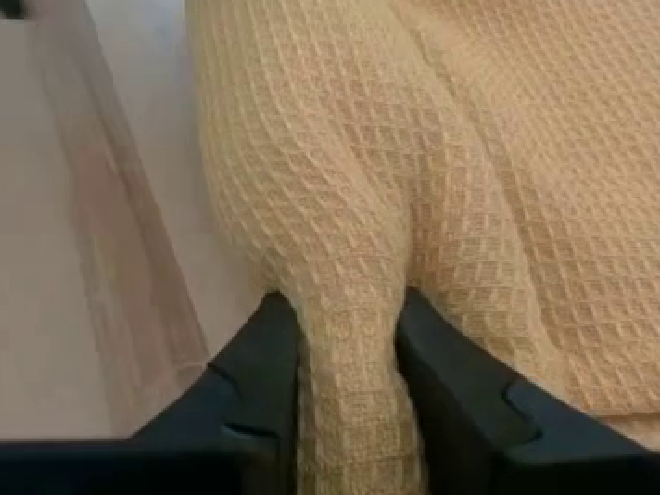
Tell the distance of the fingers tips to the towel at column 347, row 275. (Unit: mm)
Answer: 23
